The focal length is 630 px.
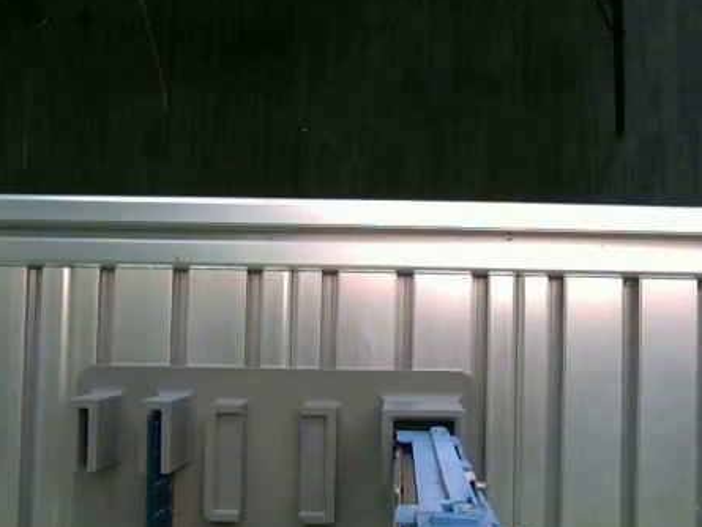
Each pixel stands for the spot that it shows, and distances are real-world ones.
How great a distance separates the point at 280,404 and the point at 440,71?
92.7cm

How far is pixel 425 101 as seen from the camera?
3.675ft

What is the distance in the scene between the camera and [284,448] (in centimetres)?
31.3

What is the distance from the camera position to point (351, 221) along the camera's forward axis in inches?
12.99

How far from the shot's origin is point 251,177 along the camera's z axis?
113.9cm

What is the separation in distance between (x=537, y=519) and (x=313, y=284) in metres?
0.168

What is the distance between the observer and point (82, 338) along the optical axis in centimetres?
33.6

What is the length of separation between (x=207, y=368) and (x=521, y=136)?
90.5 cm

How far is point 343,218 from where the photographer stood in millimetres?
330

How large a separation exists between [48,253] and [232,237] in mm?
98

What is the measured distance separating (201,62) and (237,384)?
97.2cm

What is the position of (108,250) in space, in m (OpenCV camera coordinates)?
(-0.127, -0.007, 0.339)

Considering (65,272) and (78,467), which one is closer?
(78,467)

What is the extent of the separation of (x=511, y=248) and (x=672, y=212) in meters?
0.087

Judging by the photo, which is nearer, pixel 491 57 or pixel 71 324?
pixel 71 324

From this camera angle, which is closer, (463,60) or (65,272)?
(65,272)

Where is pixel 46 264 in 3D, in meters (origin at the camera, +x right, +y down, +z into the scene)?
(-0.160, 0.001, 0.342)

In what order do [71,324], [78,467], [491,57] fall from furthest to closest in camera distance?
[491,57], [71,324], [78,467]

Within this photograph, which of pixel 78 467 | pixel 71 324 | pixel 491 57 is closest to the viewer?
pixel 78 467

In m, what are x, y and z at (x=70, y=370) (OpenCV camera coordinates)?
(-0.147, 0.056, 0.335)

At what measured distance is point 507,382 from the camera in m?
0.317

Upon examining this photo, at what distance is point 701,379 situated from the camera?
0.308 m

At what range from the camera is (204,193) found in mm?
1150
